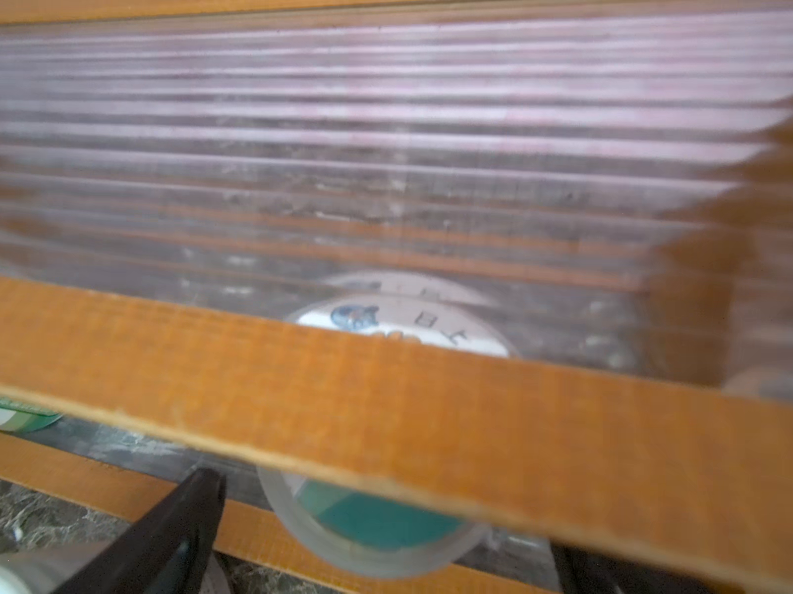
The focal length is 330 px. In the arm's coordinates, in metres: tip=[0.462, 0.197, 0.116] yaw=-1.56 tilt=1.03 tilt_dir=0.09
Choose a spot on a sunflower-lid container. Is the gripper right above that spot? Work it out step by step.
Sunflower-lid container: at (382, 535)
Spot straight below the gripper: (378, 487)
Gap right in the image ≈ 0.001 m
Gap up in the image ≈ -0.011 m
Image right, in the arm's axes = (cos(yaw), sin(yaw)) = (cos(-1.56), sin(-1.56)) = (0.011, -1.000)
Image up, in the arm's axes = (-sin(yaw), cos(yaw)) = (1.000, 0.011)
Move = gap right * image right + gap up * image up = 0.001 * (0.011, -1.000) + (-0.011) * (1.000, 0.011) = (-0.011, -0.001) m
New position = tip + move = (0.462, 0.197) + (-0.011, -0.001) = (0.451, 0.196) m
Length of the move = sqrt((-0.011)^2 + (-0.001)^2) = 0.011 m
Lined up (within 0.02 m)? 0.011 < 0.02, so yes
